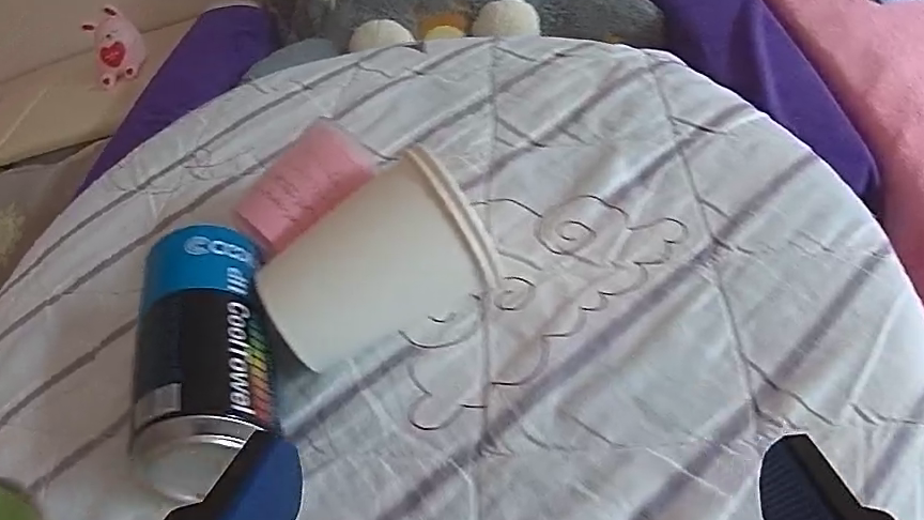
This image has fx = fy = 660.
Operator: Could you tell me the width of the white paper cup located at <405, 246>?
A) 13.0 centimeters B) 6.1 centimeters
Robot: B)
Operator: how long the white paper cup located at <405, 246> is?
A) 4.4 centimeters B) 44.0 centimeters C) 20.4 centimeters D) 9.4 centimeters
Robot: D)
Operator: Which is at a greater distance from the camera, the white paper cup located at <405, 246> or the black-and-blue CoolTowel can?
A) the black-and-blue CoolTowel can B) the white paper cup
Robot: B)
Operator: Calculate the distance from the white paper cup located at <405, 246> to the black-and-blue CoolTowel can located at <203, 357>.
A) 15.2 centimeters B) 9.3 centimeters
Robot: B)
